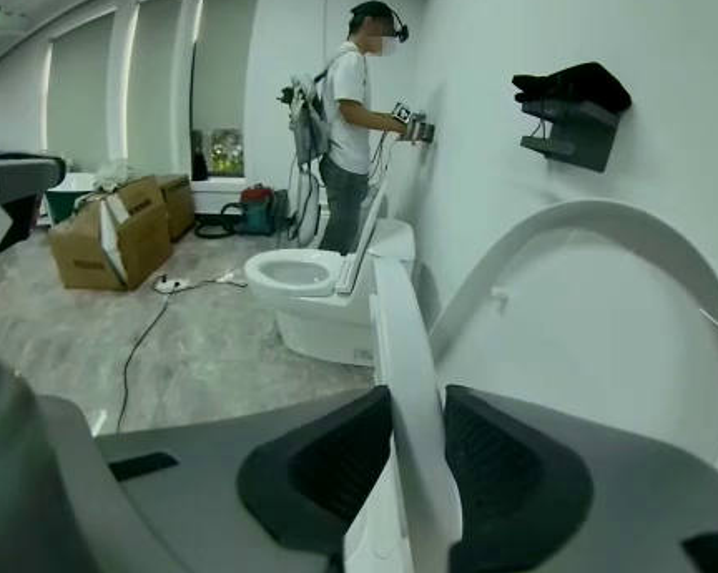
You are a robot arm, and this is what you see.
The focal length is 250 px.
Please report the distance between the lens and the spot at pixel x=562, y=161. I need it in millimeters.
354 mm
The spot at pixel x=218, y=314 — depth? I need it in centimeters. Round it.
145 cm
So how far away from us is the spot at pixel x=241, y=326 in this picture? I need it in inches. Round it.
55 in
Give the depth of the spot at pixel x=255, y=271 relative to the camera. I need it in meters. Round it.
1.09 m
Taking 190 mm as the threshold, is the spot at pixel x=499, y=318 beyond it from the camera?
yes
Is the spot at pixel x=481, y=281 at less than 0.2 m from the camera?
no
